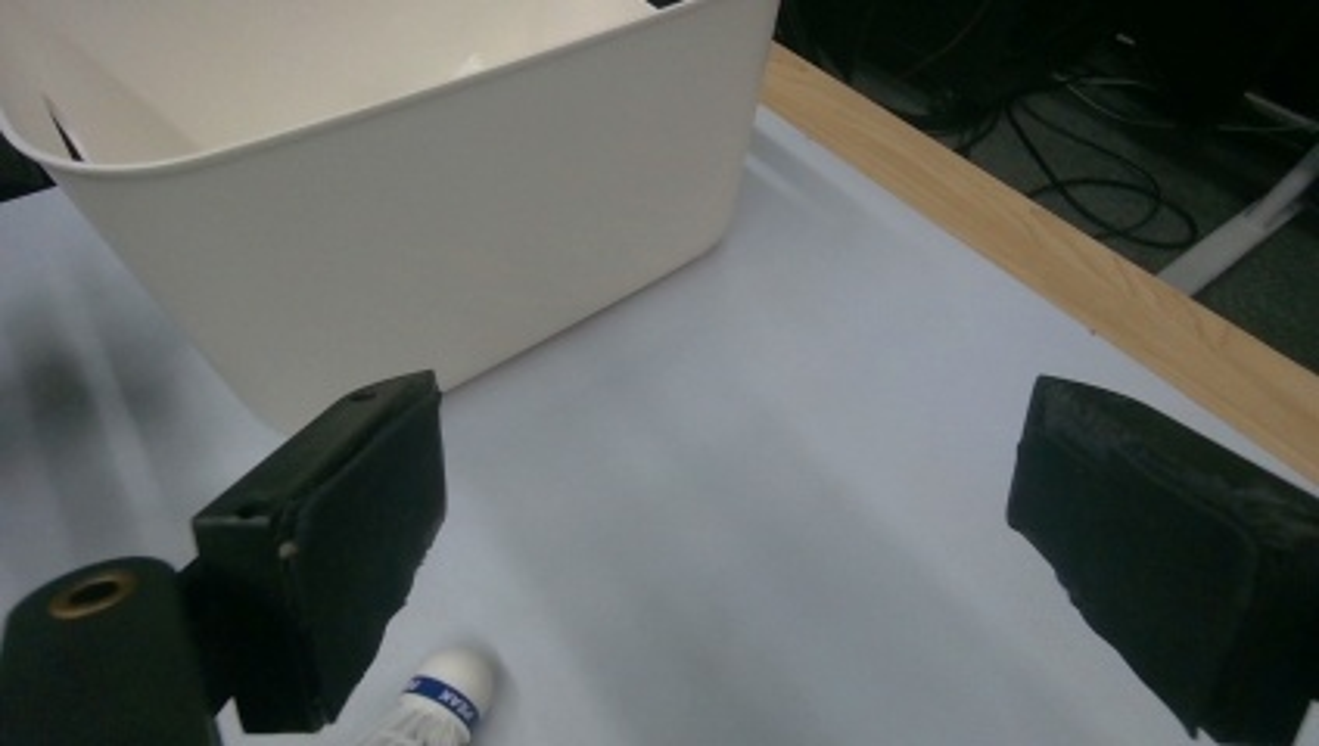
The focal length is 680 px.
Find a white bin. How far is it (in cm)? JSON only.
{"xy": [387, 178], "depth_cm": 19.6}
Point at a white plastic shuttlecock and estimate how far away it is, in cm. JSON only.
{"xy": [446, 697], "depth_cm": 20.4}
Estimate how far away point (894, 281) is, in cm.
35.6
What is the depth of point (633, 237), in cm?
29.5
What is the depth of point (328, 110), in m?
0.348
